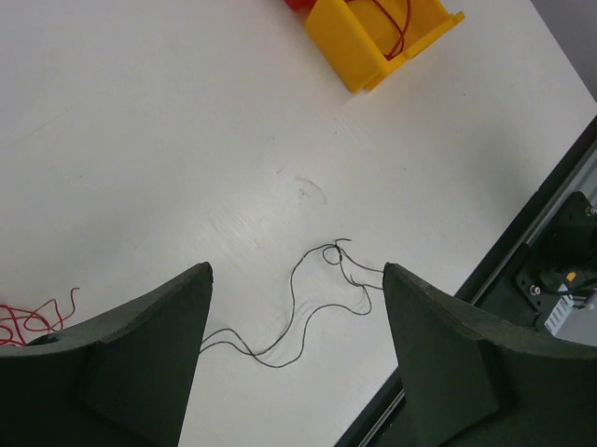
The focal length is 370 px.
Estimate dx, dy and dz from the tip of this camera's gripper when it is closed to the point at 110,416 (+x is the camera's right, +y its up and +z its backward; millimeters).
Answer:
(-36, -20, 78)

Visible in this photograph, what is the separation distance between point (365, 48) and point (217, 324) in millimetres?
323

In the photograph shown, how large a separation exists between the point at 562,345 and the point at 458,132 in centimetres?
48.8

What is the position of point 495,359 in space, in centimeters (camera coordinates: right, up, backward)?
(3.5, -2.3, -6.4)

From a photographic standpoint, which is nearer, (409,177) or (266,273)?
(266,273)

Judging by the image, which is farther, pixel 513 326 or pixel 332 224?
pixel 332 224

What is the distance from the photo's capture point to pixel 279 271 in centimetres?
40.1

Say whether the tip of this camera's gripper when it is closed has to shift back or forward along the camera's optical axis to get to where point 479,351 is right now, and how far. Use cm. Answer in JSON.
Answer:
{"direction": "back", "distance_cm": 8.0}

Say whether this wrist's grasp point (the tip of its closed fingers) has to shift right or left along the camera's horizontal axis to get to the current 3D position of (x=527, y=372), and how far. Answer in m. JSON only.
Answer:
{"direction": "right", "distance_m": 0.036}

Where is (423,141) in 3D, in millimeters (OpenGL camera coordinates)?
(160, 116, -479)

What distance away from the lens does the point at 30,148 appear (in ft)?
1.086

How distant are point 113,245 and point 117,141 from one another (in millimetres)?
102

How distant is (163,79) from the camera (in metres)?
0.375

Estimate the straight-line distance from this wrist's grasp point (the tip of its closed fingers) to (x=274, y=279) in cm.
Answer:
25.3

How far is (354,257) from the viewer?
0.433 metres

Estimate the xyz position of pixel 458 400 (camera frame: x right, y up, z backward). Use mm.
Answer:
(35, -38, -80)

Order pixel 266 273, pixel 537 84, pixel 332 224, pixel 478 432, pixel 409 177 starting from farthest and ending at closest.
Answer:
pixel 537 84
pixel 409 177
pixel 332 224
pixel 266 273
pixel 478 432

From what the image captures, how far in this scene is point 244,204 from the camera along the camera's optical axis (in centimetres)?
39.4

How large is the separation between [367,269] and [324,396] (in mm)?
152

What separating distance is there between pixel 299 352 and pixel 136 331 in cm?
34.0

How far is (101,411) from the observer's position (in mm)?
68

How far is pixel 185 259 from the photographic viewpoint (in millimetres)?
369

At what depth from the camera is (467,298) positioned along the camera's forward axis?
0.485 metres

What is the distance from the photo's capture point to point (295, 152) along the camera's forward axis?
418 millimetres

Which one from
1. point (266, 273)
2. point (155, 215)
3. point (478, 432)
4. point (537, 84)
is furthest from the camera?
point (537, 84)

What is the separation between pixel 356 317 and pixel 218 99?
290 mm

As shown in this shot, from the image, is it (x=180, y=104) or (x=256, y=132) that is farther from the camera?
(x=256, y=132)
